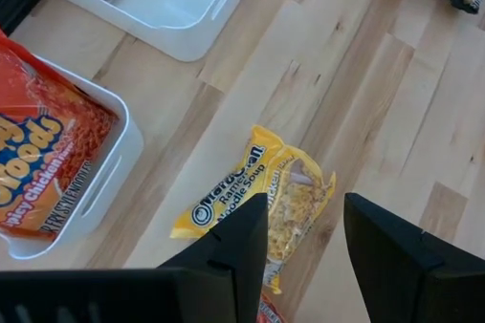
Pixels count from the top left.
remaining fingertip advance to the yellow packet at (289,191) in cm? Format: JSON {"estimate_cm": 18.1}
